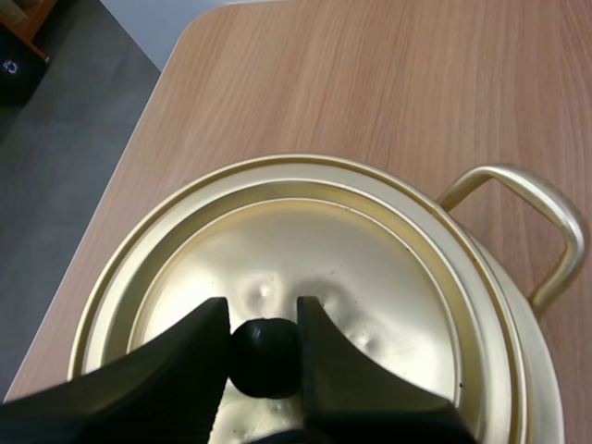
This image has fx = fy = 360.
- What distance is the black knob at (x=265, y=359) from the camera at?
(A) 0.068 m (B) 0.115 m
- B
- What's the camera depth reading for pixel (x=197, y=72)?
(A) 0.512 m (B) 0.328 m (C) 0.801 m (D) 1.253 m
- B
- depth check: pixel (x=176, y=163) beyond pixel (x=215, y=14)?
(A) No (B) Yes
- A
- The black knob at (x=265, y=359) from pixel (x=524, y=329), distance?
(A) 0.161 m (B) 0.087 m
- B
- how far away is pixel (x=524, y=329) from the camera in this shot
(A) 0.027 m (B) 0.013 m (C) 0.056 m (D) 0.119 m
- D
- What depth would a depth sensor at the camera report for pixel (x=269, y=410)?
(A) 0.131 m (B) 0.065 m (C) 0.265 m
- A
